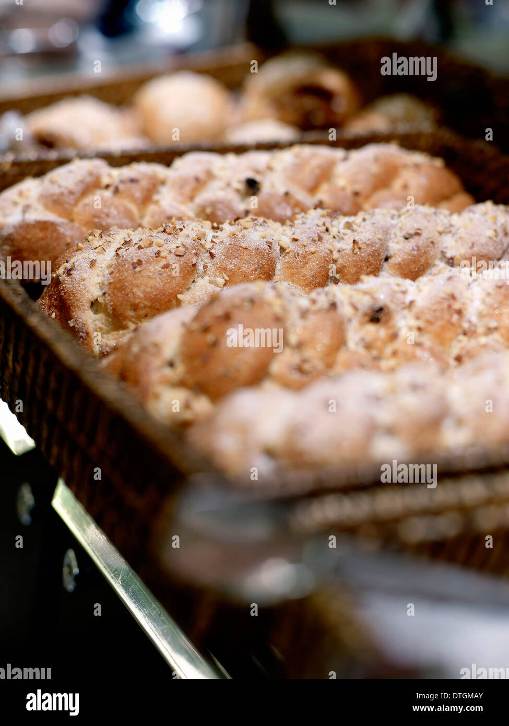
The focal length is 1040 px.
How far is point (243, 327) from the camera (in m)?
0.554
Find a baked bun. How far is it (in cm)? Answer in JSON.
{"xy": [300, 93], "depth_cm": 93.3}
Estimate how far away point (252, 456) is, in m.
0.523
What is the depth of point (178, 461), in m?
0.507
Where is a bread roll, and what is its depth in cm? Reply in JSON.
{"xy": [183, 107], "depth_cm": 91.0}
